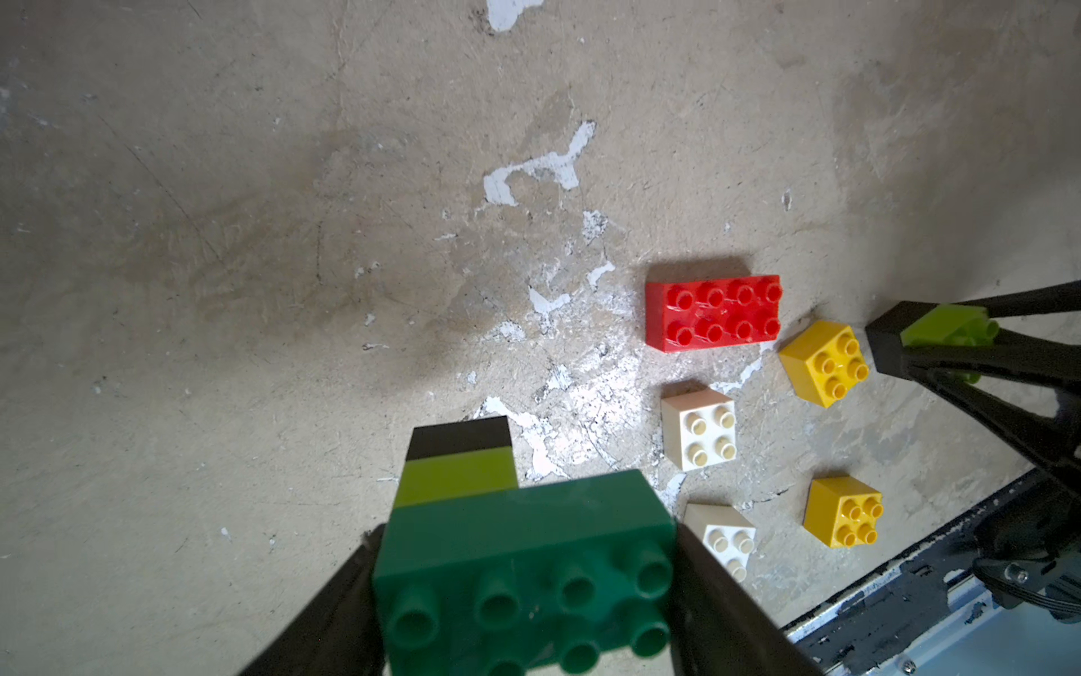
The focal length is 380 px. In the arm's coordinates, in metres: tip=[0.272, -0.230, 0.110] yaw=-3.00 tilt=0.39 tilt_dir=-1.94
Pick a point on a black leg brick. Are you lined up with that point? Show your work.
Black leg brick: pixel (459, 441)
Where the gripper would land: (536, 546)
Offset right in the picture ≈ -0.018 m
Offset up in the picture ≈ 0.016 m
Picture right, in the arm's axes = (cos(yaw), sin(yaw)) = (cos(-3.00), sin(-3.00)) = (-0.990, -0.141)
Picture up, in the arm's axes = (-sin(yaw), cos(yaw)) = (0.141, -0.990)
Move = offset right × picture right + offset up × picture up = -0.018 × (-0.990, -0.141) + 0.016 × (0.141, -0.990) = (0.020, -0.013) m
New position = tip + move = (0.272, -0.230) + (0.020, -0.013) = (0.292, -0.243) m
Length of the move = √(0.020² + (-0.013)²) = 0.024 m
Lined up (within 0.02 m)? 0.024 ≥ 0.02, so no
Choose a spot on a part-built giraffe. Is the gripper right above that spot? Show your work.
Part-built giraffe: pixel (503, 526)
Where the gripper would land: (536, 546)
Offset right in the picture ≈ -0.008 m
Offset up in the picture ≈ 0.013 m
Picture right, in the arm's axes = (cos(yaw), sin(yaw)) = (cos(-3.00), sin(-3.00)) = (-0.990, -0.141)
Picture up, in the arm's axes = (-sin(yaw), cos(yaw)) = (0.141, -0.990)
Move = offset right × picture right + offset up × picture up = -0.008 × (-0.990, -0.141) + 0.013 × (0.141, -0.990) = (0.010, -0.012) m
New position = tip + move = (0.272, -0.230) + (0.010, -0.012) = (0.282, -0.242) m
Length of the move = √(0.010² + (-0.012)²) = 0.016 m
Lined up (within 0.02 m)? 0.016 < 0.02, so yes
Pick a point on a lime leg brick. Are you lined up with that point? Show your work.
Lime leg brick: pixel (457, 485)
Where the gripper would land: (536, 546)
Offset right in the picture ≈ -0.018 m
Offset up in the picture ≈ 0.014 m
Picture right, in the arm's axes = (cos(yaw), sin(yaw)) = (cos(-3.00), sin(-3.00)) = (-0.990, -0.141)
Picture up, in the arm's axes = (-sin(yaw), cos(yaw)) = (0.141, -0.990)
Move = offset right × picture right + offset up × picture up = -0.018 × (-0.990, -0.141) + 0.014 × (0.141, -0.990) = (0.020, -0.011) m
New position = tip + move = (0.272, -0.230) + (0.020, -0.011) = (0.292, -0.241) m
Length of the move = √(0.020² + (-0.011)²) = 0.023 m
Lined up (within 0.02 m)? 0.023 ≥ 0.02, so no
